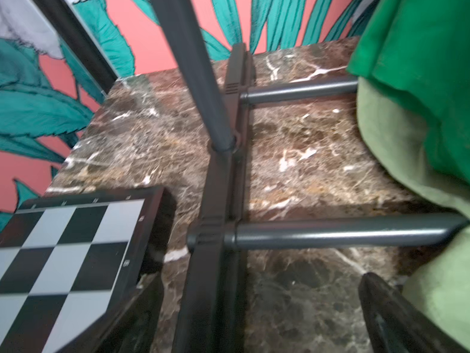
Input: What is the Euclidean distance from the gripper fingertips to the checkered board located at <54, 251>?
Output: I'd put it at 17.4 centimetres.
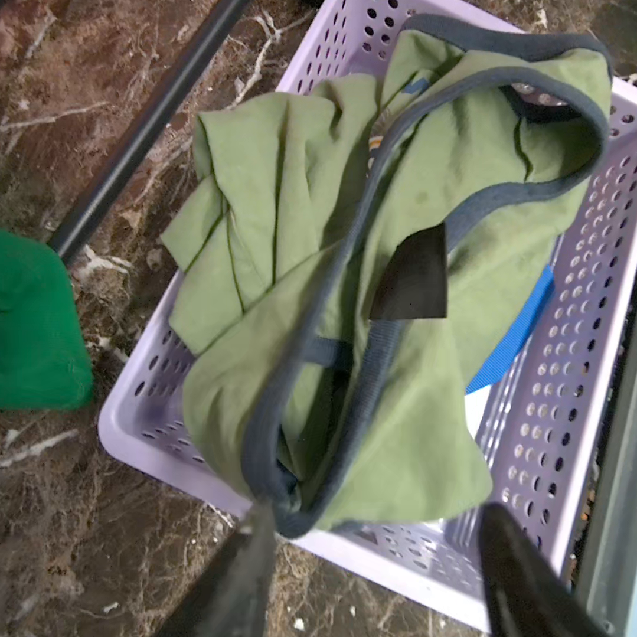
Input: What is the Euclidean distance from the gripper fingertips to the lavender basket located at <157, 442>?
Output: I'd put it at 16.4 centimetres.
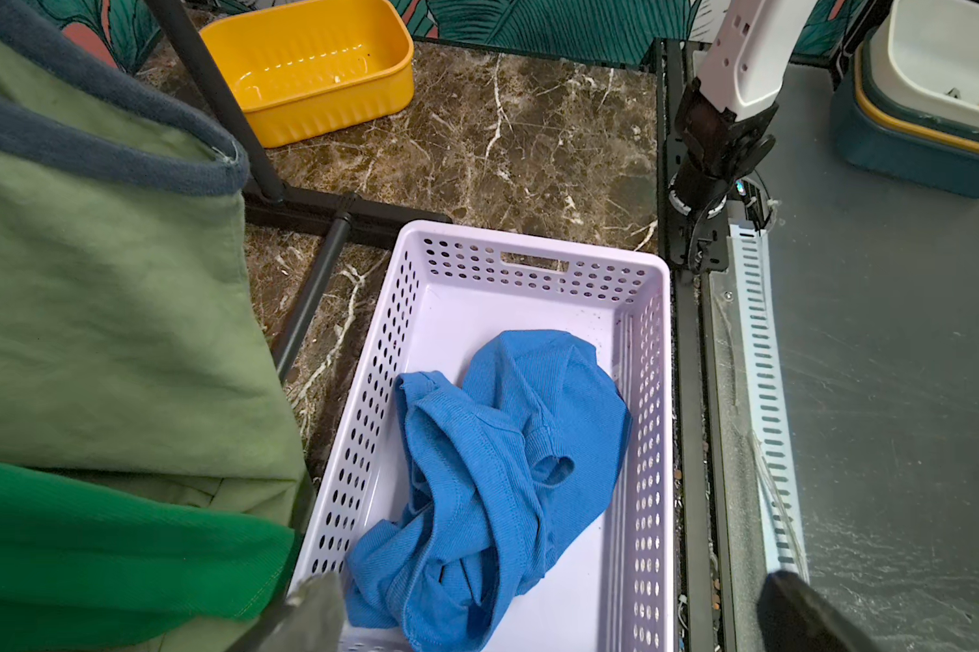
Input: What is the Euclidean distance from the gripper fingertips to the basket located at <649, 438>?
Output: I'd put it at 30.0 centimetres.
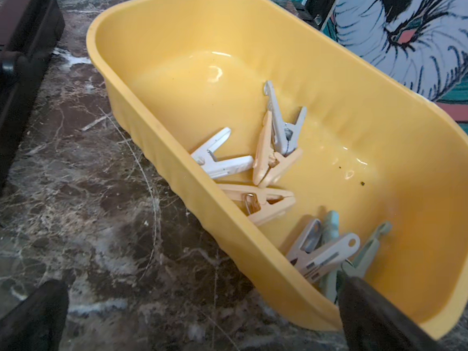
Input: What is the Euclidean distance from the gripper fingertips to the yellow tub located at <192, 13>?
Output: I'd put it at 21.6 centimetres.
